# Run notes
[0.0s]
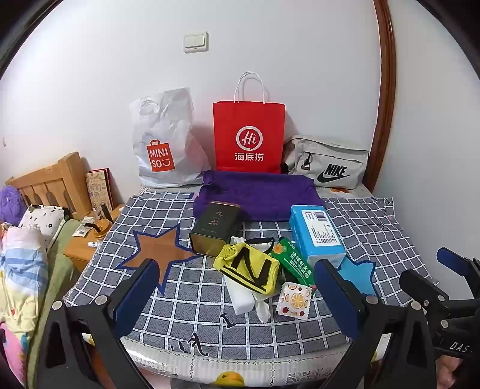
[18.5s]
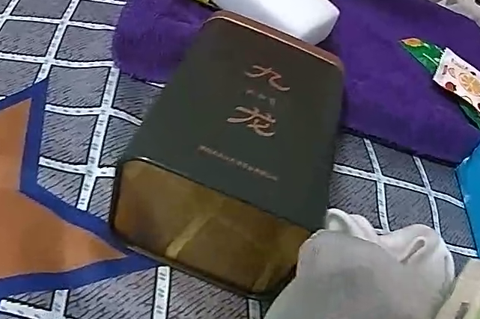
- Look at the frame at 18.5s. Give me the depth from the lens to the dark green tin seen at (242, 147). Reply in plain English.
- Relative to the camera, the dark green tin seen at (242, 147) sits at a depth of 0.170 metres.
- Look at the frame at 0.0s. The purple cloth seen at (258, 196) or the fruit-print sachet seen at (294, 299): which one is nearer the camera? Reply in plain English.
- Of the purple cloth seen at (258, 196) and the fruit-print sachet seen at (294, 299), nearest the camera position is the fruit-print sachet.
